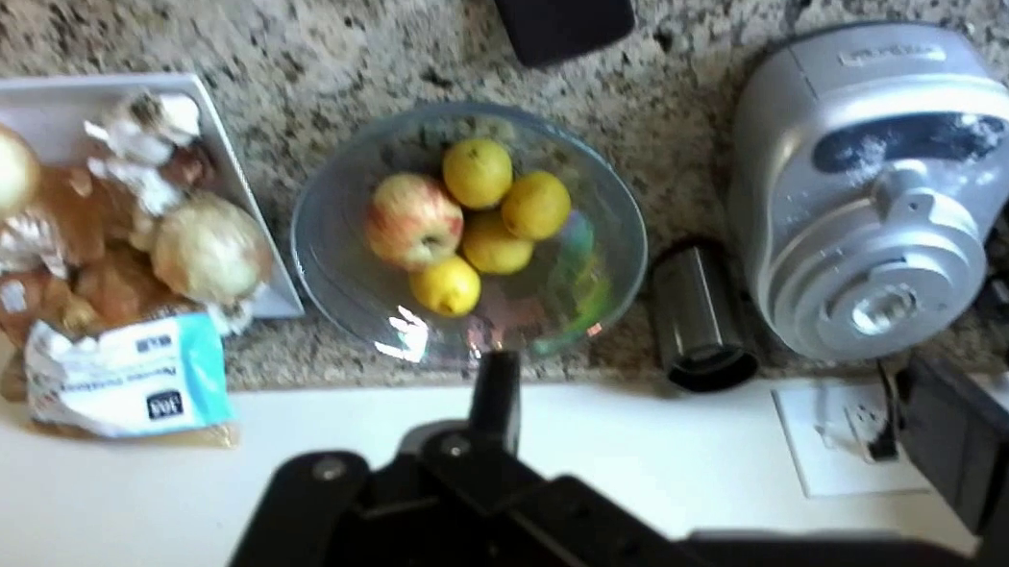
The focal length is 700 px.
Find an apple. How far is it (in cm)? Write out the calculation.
Pixel: (414, 220)
Edges: (369, 204), (460, 241)
Apparent size = √((460 − 369)² + (241 − 204)²) = 98 px
True size ≈ 8.3 cm
Depth = focal length × true size ÷ apparent size = 700 × 8.3 ÷ 98 = 59.3 cm
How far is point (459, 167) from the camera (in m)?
0.588
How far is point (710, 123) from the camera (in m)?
0.625
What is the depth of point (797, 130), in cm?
50.3
